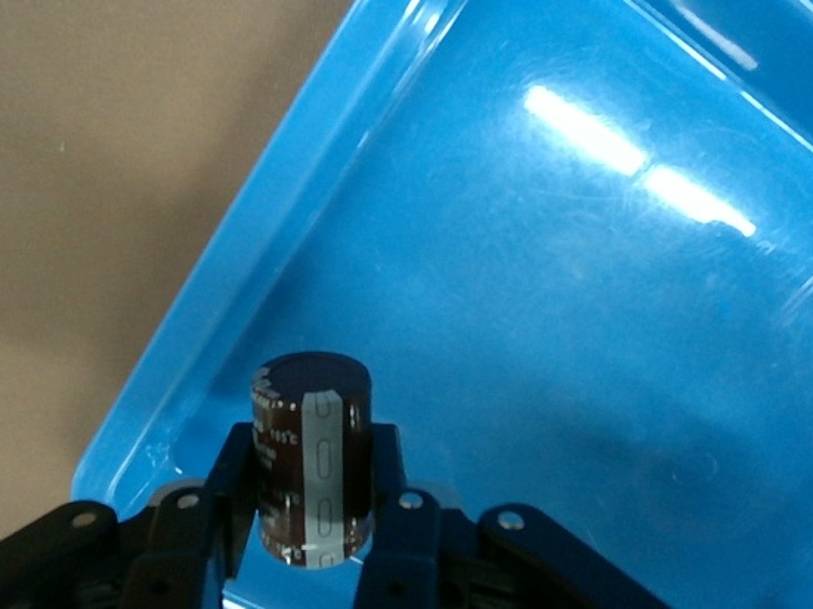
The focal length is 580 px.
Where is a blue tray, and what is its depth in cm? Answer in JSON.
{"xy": [529, 194], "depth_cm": 17.6}
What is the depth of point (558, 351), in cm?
19.6
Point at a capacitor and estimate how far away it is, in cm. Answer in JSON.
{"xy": [309, 395], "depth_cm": 13.1}
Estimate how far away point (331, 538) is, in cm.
13.7
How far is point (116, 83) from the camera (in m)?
0.17
